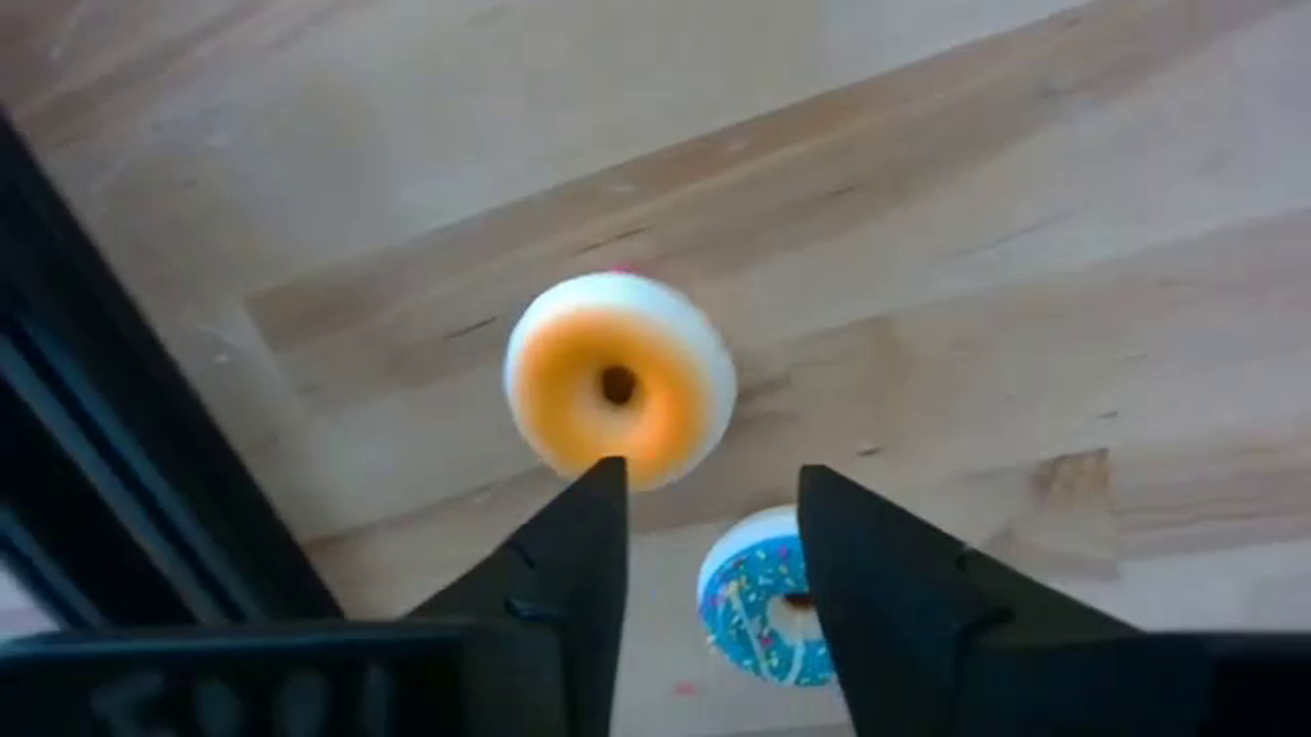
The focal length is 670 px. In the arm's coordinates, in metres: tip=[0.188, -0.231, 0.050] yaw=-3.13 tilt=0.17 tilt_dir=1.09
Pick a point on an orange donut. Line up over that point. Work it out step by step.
Orange donut: at (621, 383)
Spot straight below the gripper: (723, 382)
Offset right in the image ≈ -0.022 m
Offset up in the image ≈ -0.003 m
Image right, in the arm's axes = (cos(yaw), sin(yaw)) = (cos(-3.13), sin(-3.13)) = (-1.000, -0.012)
Image up, in the arm's axes = (-sin(yaw), cos(yaw)) = (0.012, -1.000)
Move = offset right × image right + offset up × image up = -0.022 × (-1.000, -0.012) + (-0.003) × (0.012, -1.000) = (0.022, 0.003) m
Target = tip + move = (0.188, -0.231) + (0.022, 0.003) = (0.210, -0.228) m
Length of the move = √(0.022² + 0.003²) = 0.022 m
Lined up before the move (within 0.02 m)? 0.022 ≥ 0.02, so no
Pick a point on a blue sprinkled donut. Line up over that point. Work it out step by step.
Blue sprinkled donut: at (763, 600)
Spot straight below the gripper: (723, 382)
Offset right in the image ≈ 0.012 m
Offset up in the image ≈ -0.056 m
Image right, in the arm's axes = (cos(yaw), sin(yaw)) = (cos(-3.13), sin(-3.13)) = (-1.000, -0.012)
Image up, in the arm's axes = (-sin(yaw), cos(yaw)) = (0.012, -1.000)
Move = offset right × image right + offset up × image up = 0.012 × (-1.000, -0.012) + (-0.056) × (0.012, -1.000) = (-0.013, 0.056) m
Target = tip + move = (0.188, -0.231) + (-0.013, 0.056) = (0.175, -0.175) m
Length of the move = √((-0.013)² + 0.056²) = 0.057 m
Lined up before the move (within 0.02 m)? 0.057 ≥ 0.02, so no
